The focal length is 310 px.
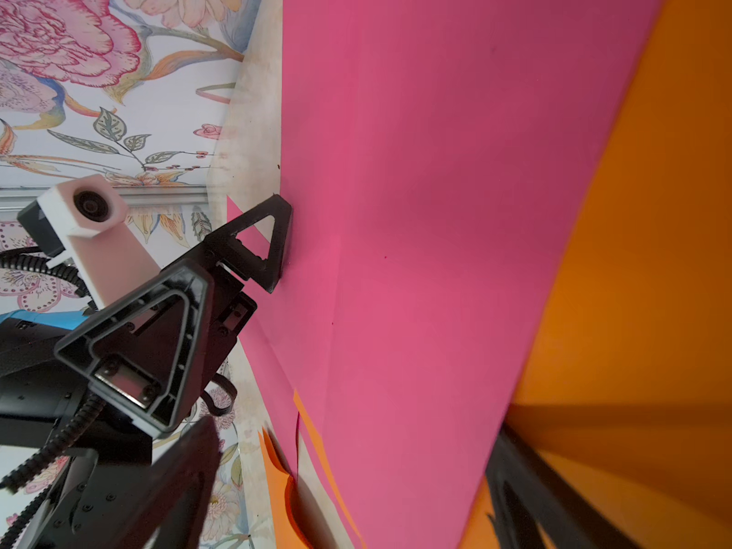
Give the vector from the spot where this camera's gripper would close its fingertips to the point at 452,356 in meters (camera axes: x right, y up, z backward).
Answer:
(0.034, 0.022, -0.010)

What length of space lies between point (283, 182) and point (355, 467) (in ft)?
0.595

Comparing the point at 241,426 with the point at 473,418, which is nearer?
the point at 473,418

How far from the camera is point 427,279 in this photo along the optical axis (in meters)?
0.111

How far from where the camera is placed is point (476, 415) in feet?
0.334

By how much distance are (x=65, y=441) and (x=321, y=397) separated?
0.152 m

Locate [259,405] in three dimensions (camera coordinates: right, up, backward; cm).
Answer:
(-14.7, -16.5, -41.4)

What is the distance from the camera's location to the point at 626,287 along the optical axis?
6.6 cm

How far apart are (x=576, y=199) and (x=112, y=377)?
18.5cm

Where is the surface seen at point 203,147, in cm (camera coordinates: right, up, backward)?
(-26.0, 18.8, -46.7)

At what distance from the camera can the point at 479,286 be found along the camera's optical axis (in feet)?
0.308

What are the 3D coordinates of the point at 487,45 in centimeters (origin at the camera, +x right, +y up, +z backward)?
(3.1, 5.5, -7.9)

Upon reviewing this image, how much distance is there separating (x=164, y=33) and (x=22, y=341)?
24.4cm

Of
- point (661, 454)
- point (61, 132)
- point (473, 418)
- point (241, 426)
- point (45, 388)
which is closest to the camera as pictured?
point (661, 454)

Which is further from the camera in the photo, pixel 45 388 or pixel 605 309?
pixel 45 388

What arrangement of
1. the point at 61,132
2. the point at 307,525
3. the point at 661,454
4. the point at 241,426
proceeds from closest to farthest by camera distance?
the point at 661,454 → the point at 307,525 → the point at 61,132 → the point at 241,426

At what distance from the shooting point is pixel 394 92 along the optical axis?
0.109 metres

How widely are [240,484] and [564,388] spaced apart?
2.727 feet

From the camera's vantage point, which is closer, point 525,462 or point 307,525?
point 525,462

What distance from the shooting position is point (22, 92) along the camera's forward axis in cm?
28.0

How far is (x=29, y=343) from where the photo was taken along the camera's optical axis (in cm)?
18.8

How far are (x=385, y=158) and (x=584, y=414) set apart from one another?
0.095 metres

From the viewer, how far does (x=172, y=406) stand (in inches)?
5.72

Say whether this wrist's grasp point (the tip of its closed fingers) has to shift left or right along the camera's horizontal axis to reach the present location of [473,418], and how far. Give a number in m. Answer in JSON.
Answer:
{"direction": "right", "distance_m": 0.040}

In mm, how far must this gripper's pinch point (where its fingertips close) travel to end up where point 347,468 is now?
113

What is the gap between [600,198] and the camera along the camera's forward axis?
67 millimetres

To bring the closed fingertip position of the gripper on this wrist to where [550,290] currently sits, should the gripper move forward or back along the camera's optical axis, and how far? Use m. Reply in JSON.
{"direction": "back", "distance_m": 0.019}
